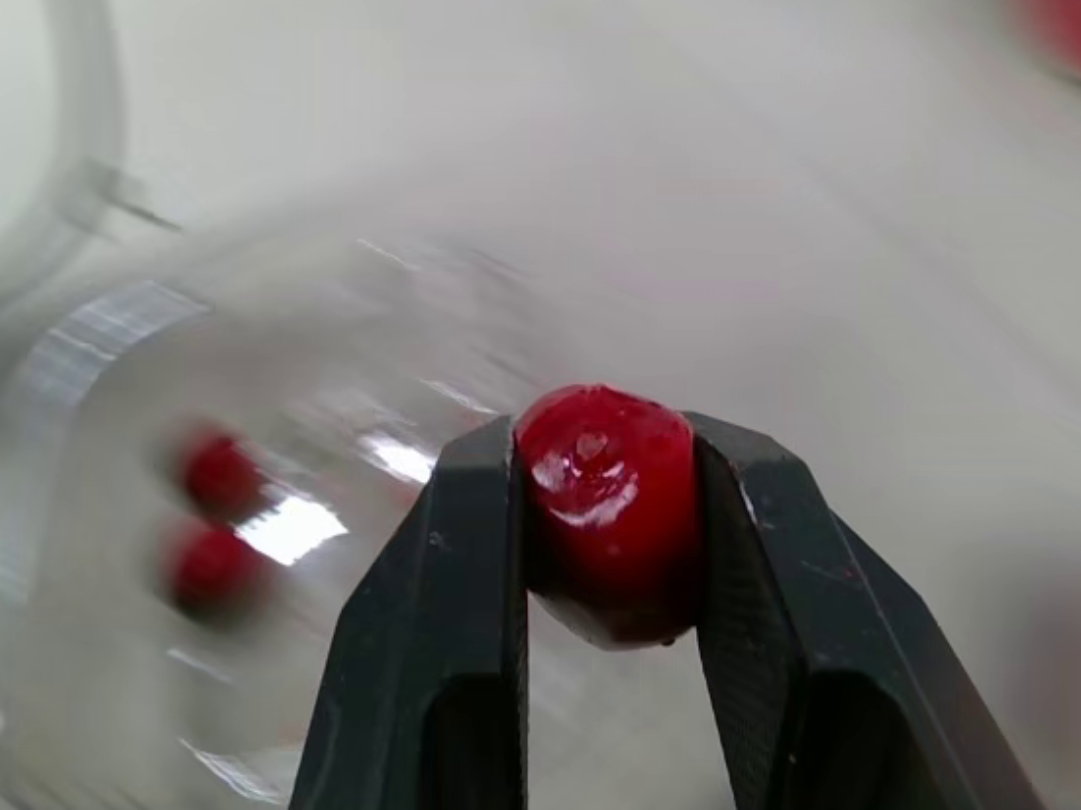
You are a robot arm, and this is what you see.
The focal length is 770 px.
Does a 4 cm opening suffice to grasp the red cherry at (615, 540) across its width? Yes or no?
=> Yes
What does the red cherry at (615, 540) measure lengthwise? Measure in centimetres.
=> 2.8 cm
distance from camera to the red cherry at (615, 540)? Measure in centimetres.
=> 7.7 cm
